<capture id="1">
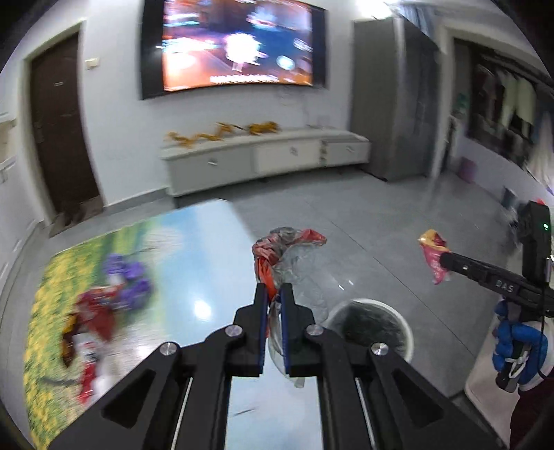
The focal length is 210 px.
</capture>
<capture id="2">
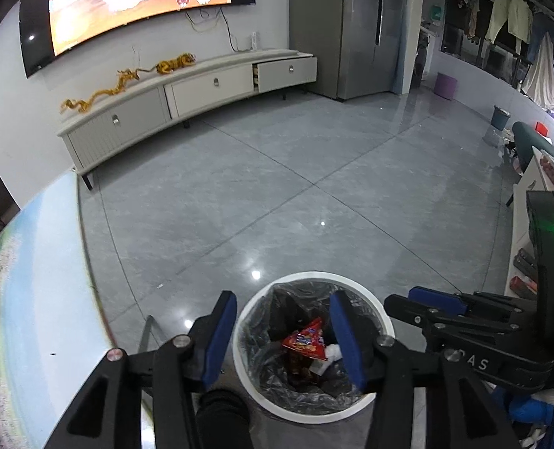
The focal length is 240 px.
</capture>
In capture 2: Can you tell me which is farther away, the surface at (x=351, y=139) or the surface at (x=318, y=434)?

The surface at (x=351, y=139)

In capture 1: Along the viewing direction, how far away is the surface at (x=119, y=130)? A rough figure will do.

1087 mm

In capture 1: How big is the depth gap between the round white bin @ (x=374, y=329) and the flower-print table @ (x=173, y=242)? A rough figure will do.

73 mm

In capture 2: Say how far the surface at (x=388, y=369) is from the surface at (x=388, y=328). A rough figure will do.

305 mm

